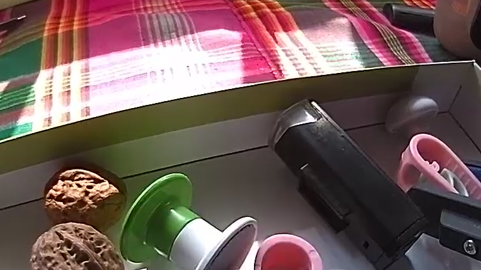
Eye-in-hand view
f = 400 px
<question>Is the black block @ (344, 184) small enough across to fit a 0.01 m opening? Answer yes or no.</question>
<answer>no</answer>
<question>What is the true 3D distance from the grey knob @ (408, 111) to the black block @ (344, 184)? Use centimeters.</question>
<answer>5.7 cm</answer>
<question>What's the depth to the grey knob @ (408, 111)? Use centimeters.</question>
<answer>16.4 cm</answer>
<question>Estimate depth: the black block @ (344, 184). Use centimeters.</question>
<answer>13.1 cm</answer>
